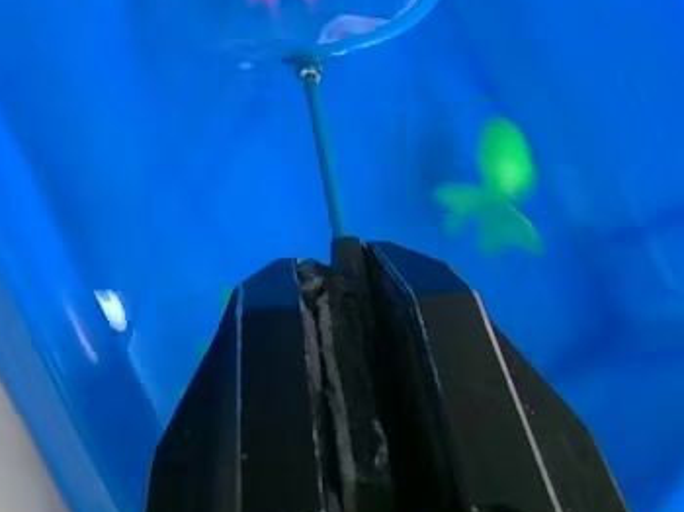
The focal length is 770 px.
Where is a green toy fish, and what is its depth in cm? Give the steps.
Location: (505, 161)
Edges: (480, 137), (491, 251)
Size in pixels = √((491 - 480)² + (251 - 137)²) = 115 px
Actual size ≈ 3.5 cm
Distance from the camera = focal length · actual size / size in pixels = 770 · 3.5 / 115 = 23.4 cm
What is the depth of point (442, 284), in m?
0.08
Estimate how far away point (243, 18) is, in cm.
18.9
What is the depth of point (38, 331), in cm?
10.6
